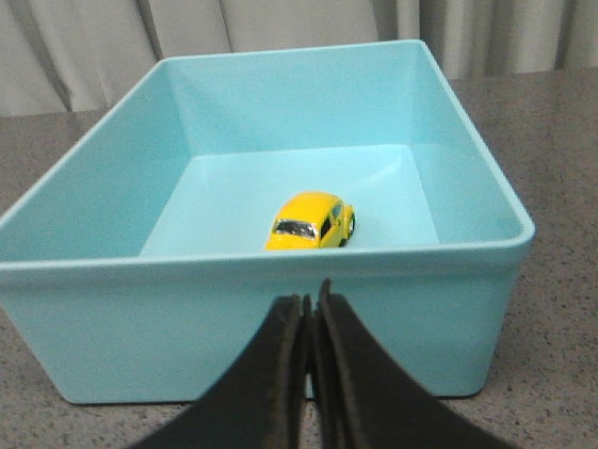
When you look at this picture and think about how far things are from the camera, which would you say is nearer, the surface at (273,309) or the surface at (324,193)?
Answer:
The surface at (273,309)
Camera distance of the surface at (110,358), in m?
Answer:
0.254 meters
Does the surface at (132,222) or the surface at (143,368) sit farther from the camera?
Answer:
The surface at (132,222)
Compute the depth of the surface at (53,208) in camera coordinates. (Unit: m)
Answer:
0.287 meters
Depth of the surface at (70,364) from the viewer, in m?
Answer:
0.258 meters
